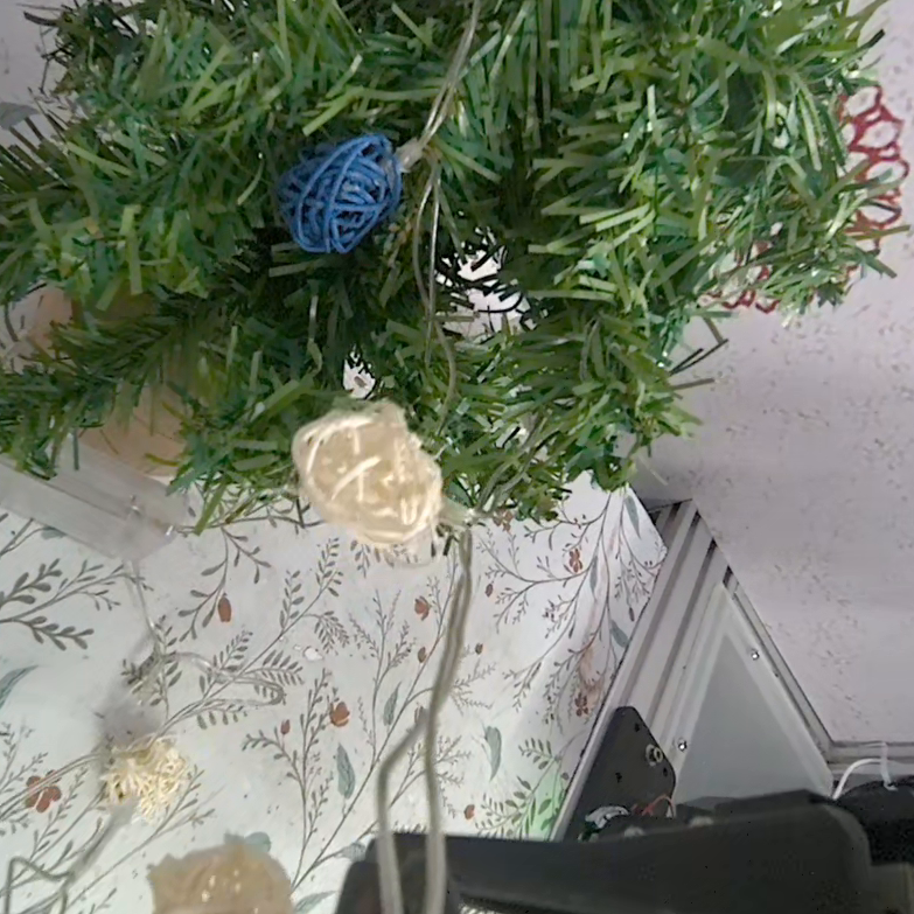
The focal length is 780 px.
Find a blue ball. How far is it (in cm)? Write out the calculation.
Pixel: (340, 185)
Edges: (282, 215), (400, 178)
Apparent size = √((400 − 282)² + (215 − 178)²) = 124 px
Real size ≈ 2.9 cm
Depth = focal length × real size / apparent size = 780 × 2.9 / 124 = 18.2 cm
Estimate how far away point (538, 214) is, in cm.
18.7
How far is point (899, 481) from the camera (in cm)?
58.5
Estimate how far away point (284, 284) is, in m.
0.205
